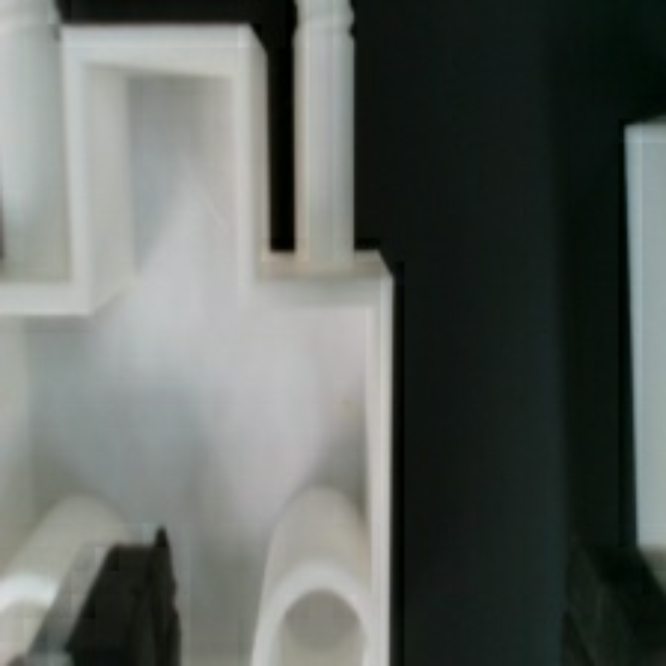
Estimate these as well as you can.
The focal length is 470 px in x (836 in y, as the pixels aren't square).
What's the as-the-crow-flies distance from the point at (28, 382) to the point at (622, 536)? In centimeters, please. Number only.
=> 17.9
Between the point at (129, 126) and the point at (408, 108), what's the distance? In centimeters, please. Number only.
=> 7.5
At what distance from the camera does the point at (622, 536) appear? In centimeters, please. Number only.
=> 14.8
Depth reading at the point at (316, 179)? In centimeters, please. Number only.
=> 11.4
